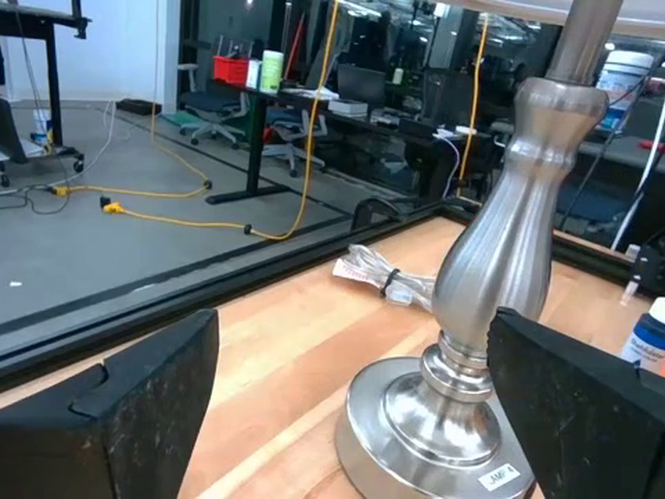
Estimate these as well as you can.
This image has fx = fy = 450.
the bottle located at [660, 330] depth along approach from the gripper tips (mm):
248
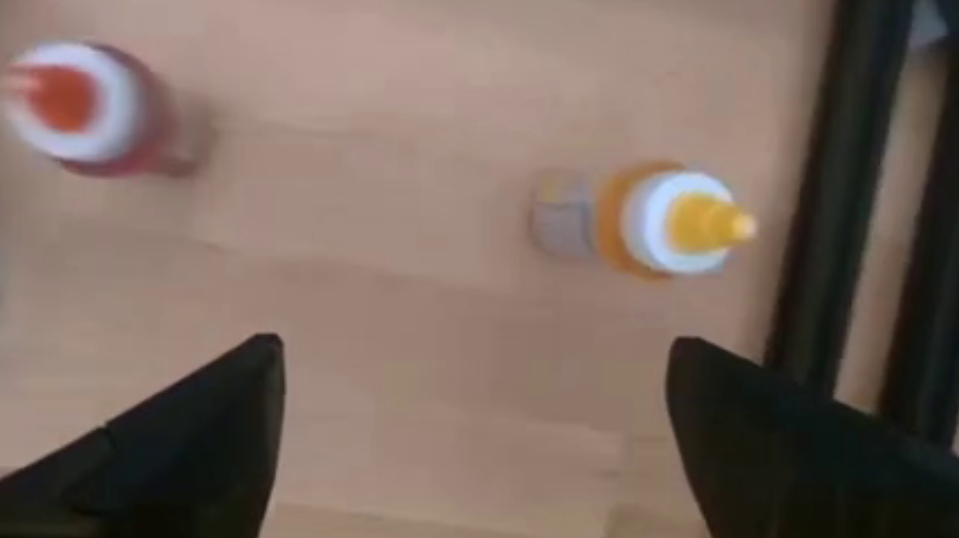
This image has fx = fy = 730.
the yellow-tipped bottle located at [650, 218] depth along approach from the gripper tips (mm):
84
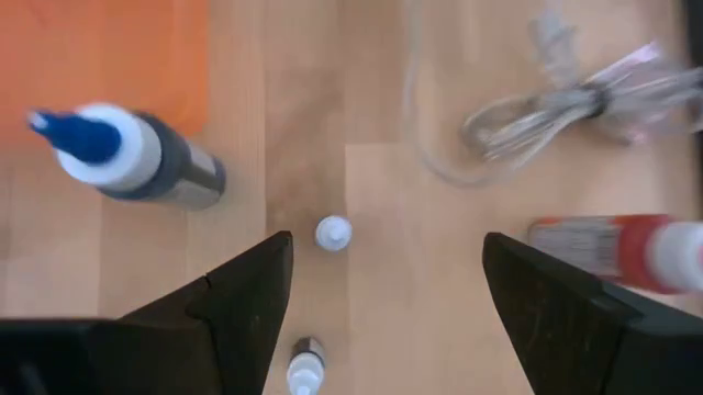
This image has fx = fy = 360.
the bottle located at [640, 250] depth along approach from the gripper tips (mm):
33
